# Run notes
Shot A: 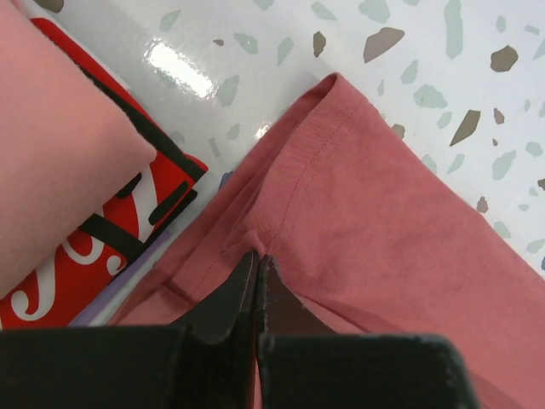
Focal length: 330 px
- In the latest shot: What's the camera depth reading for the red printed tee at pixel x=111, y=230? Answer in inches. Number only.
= 4.8
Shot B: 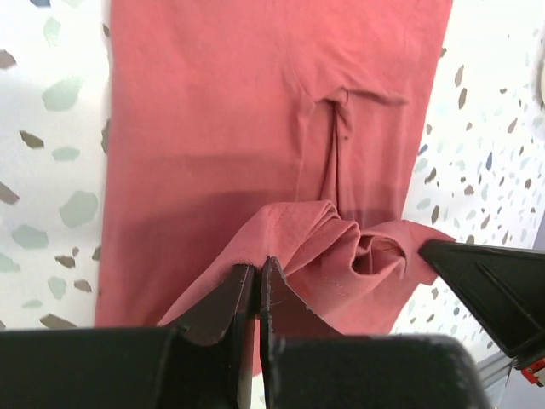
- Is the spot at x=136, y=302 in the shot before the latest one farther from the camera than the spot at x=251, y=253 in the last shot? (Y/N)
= Y
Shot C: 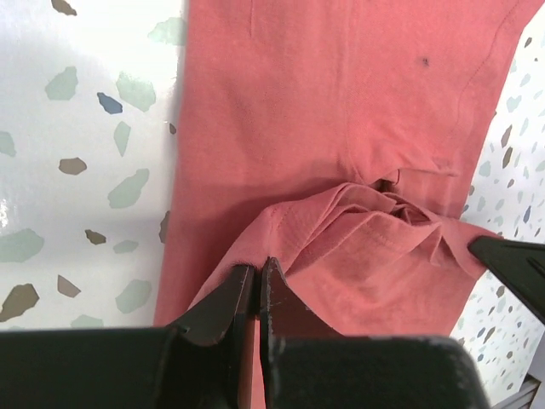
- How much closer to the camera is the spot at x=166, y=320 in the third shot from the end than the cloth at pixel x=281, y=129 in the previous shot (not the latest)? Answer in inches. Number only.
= 1.7
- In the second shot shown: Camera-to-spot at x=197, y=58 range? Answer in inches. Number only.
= 7.2
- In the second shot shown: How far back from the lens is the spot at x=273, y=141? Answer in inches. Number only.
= 8.7
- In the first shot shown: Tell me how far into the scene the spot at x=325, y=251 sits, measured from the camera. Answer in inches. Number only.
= 7.3
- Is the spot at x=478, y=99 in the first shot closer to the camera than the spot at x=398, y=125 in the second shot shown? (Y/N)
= Y
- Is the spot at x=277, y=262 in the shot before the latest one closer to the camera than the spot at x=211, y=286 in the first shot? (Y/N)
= Y
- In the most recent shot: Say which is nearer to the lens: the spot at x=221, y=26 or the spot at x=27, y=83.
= spot at x=27, y=83
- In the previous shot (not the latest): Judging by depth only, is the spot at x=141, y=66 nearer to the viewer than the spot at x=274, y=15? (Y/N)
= Y
